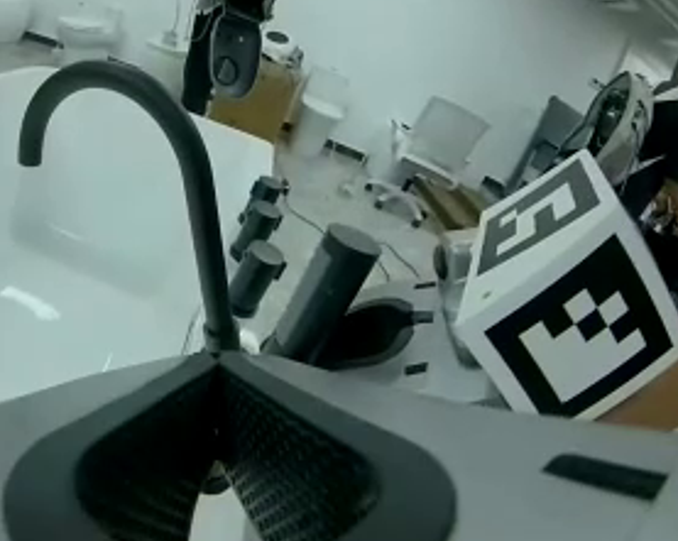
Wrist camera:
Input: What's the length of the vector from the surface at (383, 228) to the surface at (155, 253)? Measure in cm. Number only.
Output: 185.4
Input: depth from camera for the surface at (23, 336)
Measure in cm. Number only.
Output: 64.6
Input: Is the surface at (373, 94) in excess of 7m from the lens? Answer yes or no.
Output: No.
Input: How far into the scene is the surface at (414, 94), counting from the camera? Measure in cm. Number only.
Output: 337.2
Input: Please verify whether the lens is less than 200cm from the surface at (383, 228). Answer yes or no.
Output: No.
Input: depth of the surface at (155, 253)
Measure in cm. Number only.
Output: 93.5
